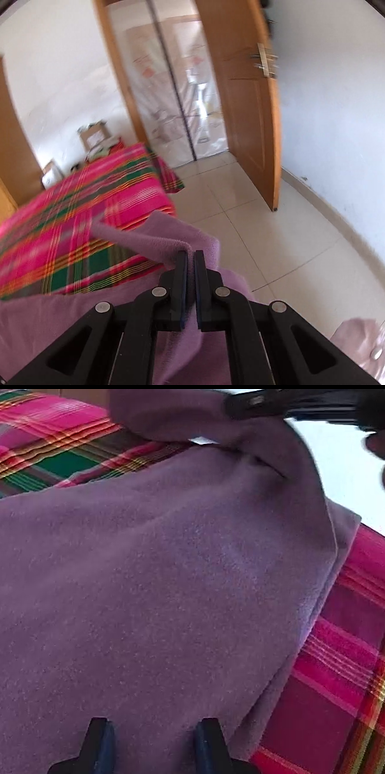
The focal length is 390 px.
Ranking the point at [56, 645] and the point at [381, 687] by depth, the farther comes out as the point at [381, 687].
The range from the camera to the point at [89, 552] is 6.9 inches.
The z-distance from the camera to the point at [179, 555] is 7.1 inches.
